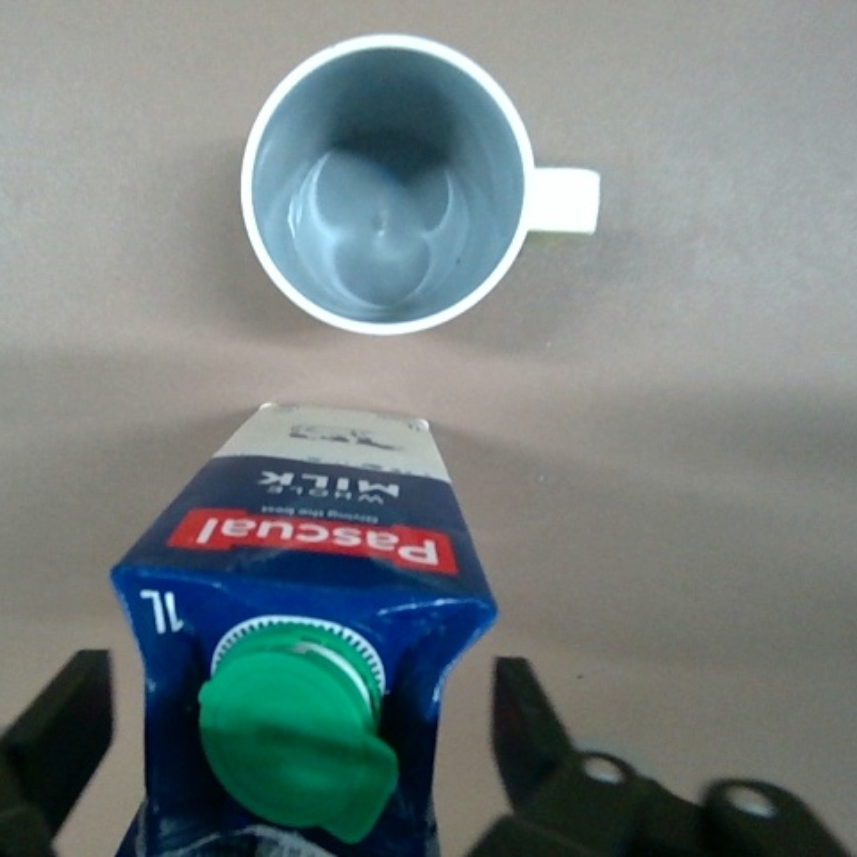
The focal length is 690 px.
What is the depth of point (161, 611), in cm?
13.4
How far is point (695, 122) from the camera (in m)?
0.276
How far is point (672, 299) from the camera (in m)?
0.290
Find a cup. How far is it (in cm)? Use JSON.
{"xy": [381, 186], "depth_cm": 28.5}
